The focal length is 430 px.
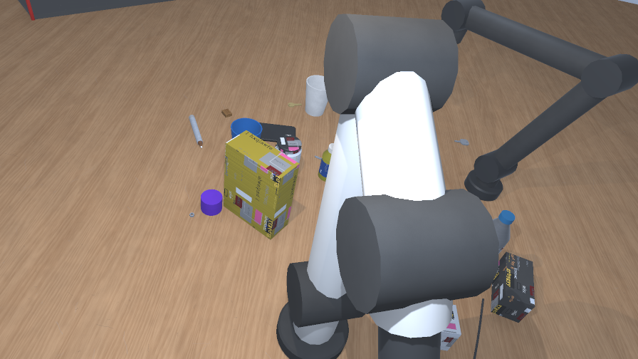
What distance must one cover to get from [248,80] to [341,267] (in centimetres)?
112.1

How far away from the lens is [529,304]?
90.0 centimetres

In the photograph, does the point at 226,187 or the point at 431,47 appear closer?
the point at 431,47

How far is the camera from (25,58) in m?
1.310

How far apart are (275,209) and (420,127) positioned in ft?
1.802

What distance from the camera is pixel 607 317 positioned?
39.40 inches

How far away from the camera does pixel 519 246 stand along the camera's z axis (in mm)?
1114

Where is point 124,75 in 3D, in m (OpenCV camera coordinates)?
(-0.602, -0.322, 1.339)

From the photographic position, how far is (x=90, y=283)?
0.837m

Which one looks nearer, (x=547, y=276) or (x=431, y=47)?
(x=431, y=47)

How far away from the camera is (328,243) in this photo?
61.4cm

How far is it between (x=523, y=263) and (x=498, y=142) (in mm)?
574

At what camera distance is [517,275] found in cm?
95.0

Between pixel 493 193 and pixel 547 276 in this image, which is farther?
pixel 493 193

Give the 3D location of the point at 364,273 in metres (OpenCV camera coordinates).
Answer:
(0.040, 0.081, 0.373)

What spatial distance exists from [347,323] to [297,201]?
352mm

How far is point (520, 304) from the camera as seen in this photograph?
2.978ft
